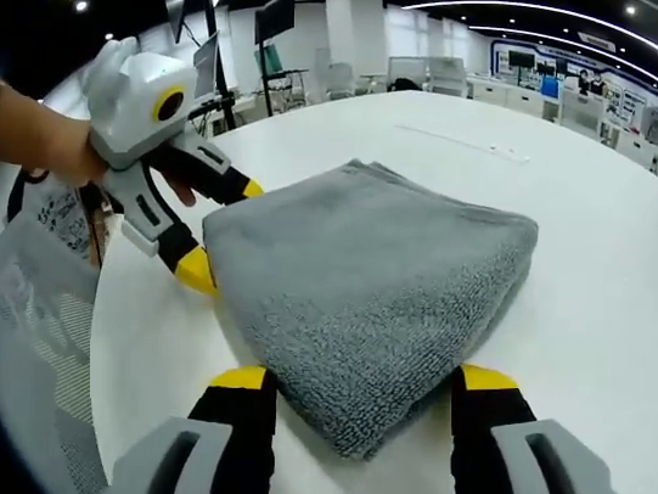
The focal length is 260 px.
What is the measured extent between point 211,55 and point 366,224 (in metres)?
0.91

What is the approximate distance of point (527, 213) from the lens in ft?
0.65

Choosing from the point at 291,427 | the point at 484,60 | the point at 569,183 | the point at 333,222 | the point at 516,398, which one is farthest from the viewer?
the point at 484,60

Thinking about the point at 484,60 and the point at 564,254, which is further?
the point at 484,60

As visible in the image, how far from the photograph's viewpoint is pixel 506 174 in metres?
0.26

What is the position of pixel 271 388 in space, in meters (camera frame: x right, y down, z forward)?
(-0.024, 0.056, 0.090)

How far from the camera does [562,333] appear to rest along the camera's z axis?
0.338ft

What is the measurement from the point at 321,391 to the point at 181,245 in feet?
0.43

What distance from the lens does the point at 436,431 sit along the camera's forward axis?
8.8 centimetres

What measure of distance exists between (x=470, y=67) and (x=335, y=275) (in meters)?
7.12

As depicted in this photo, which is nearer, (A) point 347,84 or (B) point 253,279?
(B) point 253,279

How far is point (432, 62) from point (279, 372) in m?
3.12

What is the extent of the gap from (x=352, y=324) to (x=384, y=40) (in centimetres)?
508.8

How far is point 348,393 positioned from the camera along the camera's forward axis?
0.262 feet

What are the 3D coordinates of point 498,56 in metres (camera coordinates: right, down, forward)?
(3.870, -4.689, 3.901)

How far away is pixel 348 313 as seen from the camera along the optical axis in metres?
0.11

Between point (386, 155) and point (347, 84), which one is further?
point (347, 84)

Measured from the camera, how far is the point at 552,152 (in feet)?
1.07

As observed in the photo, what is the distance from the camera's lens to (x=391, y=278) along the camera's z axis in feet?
0.39

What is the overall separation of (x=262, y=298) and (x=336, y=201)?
3.48 inches

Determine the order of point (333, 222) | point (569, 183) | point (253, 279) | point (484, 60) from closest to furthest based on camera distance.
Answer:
point (253, 279), point (333, 222), point (569, 183), point (484, 60)

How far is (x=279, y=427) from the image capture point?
10.2cm

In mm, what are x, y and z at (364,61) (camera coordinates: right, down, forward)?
(503, -3138, 3508)
